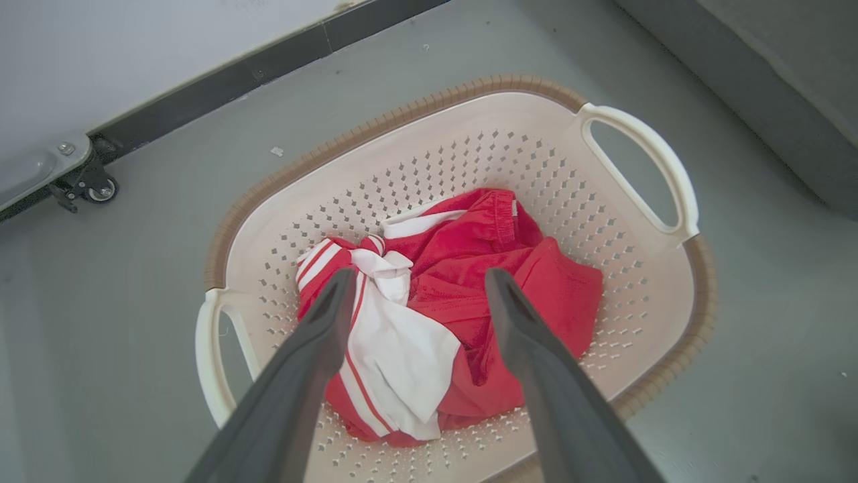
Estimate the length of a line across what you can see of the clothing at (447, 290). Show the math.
Physical span ≈ 19.6 cm
Endpoints: (418, 207), (492, 415)
Span in the image = √((492 − 418)² + (415 − 207)²) = 221 px
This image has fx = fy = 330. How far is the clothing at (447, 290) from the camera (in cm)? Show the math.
Distance from the camera = focal length × physical span / span in the image = 330 × 19.6 / 221 = 29.3 cm
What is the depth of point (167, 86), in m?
0.378
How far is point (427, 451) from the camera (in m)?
0.231
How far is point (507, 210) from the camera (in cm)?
31.1
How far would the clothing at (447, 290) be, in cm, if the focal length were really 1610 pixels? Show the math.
Distance from the camera = focal length × physical span / span in the image = 1610 × 19.6 / 221 = 142.8 cm
